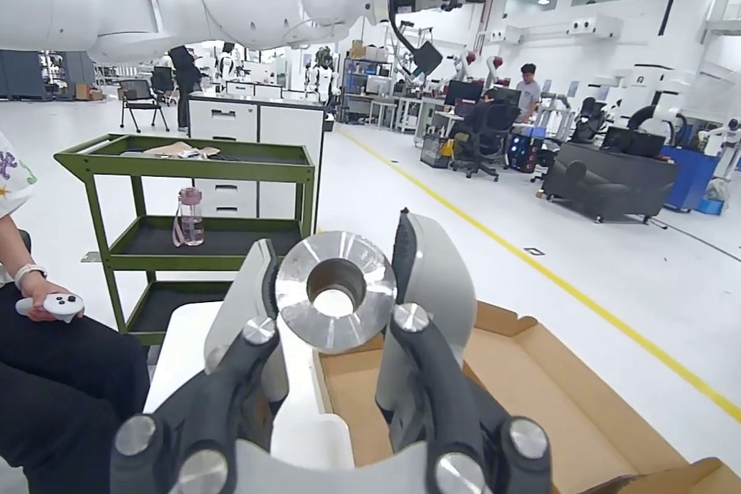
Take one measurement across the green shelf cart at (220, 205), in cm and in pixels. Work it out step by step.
Physical size ≈ 71.2 cm
Endpoints: (99, 251), (314, 171)
Size in the image = √((314 - 99)² + (251 - 171)²) = 229 px
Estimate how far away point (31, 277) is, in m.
0.653
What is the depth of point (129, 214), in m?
2.330
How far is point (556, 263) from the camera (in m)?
2.344
